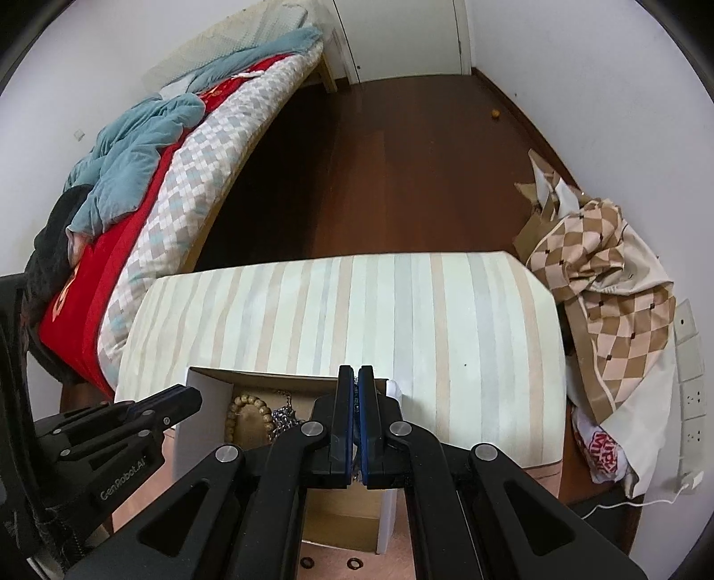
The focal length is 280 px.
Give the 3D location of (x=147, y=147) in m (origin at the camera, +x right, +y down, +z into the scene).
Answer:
(-0.544, -0.409, 0.476)

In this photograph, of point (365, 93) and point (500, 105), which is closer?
point (500, 105)

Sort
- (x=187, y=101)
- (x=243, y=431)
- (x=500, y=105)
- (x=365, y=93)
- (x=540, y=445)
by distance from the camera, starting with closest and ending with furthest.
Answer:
1. (x=540, y=445)
2. (x=243, y=431)
3. (x=187, y=101)
4. (x=500, y=105)
5. (x=365, y=93)

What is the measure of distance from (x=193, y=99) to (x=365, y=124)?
0.93 metres

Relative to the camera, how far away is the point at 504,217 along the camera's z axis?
0.82 metres

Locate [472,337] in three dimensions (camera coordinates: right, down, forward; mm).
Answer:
(106, 31, 232)

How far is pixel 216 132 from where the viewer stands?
0.58m

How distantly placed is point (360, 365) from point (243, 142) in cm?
68.2

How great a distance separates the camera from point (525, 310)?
0.728 ft

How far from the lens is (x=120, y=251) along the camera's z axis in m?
0.39

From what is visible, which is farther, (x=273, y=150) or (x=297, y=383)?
(x=273, y=150)

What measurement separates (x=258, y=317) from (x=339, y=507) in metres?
0.22

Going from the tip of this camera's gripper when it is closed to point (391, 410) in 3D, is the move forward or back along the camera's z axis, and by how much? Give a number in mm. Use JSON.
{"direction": "back", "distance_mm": 37}

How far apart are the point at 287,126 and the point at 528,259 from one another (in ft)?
5.25

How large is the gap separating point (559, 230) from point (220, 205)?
789mm

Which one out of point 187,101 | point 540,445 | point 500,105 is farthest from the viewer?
point 500,105

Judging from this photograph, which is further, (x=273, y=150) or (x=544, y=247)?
(x=273, y=150)

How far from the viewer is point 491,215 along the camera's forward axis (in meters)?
0.83

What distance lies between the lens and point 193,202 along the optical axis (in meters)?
0.48

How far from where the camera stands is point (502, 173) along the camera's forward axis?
0.90m

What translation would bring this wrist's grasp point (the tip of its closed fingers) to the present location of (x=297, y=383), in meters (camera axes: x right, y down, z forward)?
(-0.046, 0.026, 0.075)

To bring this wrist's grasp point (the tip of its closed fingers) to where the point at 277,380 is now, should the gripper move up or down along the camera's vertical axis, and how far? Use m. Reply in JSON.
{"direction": "down", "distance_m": 0.025}

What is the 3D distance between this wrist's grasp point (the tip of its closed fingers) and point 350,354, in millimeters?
128

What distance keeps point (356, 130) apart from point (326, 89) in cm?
81.4

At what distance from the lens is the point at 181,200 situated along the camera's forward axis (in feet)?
1.55

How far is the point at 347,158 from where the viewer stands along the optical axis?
113.0 cm

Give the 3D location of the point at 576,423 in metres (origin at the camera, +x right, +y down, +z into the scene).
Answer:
(0.514, 0.279, 0.437)
